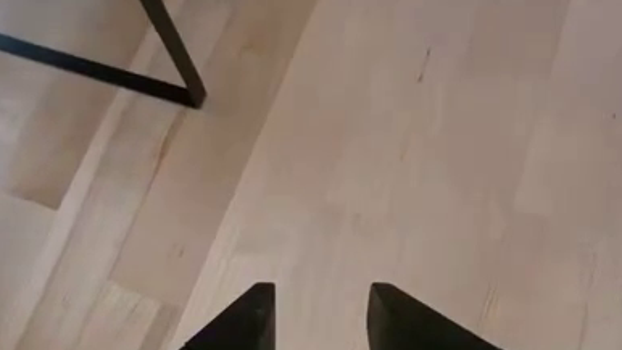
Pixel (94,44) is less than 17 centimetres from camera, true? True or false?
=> false
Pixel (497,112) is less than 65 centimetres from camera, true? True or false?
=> true
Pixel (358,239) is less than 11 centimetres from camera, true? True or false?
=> false
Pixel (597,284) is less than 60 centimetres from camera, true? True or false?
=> true
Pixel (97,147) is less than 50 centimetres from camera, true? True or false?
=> true
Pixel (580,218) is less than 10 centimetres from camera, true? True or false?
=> false
